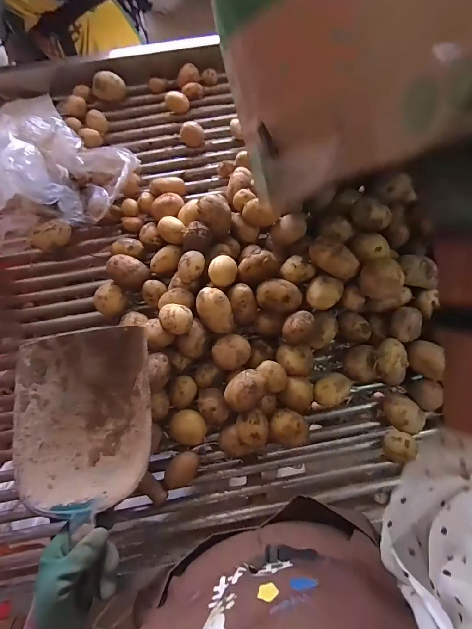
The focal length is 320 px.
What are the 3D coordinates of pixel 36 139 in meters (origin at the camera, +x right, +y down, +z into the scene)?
(-0.356, -0.312, 0.572)

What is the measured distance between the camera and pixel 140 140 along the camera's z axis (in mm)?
710

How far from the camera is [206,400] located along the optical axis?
0.507 meters

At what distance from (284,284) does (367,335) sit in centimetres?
16.1

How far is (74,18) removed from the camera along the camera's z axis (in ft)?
2.436

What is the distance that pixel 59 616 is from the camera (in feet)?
1.096

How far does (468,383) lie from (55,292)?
661 mm

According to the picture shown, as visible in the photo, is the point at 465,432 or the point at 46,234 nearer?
the point at 465,432

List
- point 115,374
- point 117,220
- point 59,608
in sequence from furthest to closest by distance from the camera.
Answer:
point 117,220 → point 115,374 → point 59,608

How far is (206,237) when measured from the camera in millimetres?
549

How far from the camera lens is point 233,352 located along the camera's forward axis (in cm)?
50.2

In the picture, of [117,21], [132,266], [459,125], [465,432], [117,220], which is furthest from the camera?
[117,21]

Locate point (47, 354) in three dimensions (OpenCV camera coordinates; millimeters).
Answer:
(-277, 60, 472)

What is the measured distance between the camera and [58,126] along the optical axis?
59.9 cm

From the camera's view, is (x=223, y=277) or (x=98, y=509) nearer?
(x=98, y=509)

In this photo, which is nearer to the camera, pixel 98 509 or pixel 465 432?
pixel 465 432

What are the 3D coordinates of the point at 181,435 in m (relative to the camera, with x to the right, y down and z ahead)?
(-0.086, 0.192, 0.510)

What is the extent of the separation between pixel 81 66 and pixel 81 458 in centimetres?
81.7

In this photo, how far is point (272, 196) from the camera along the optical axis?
11.68 inches

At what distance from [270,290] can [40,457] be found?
1.336 ft

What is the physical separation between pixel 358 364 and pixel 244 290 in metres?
0.225

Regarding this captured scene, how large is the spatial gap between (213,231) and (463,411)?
430mm

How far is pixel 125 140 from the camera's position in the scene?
0.712 metres
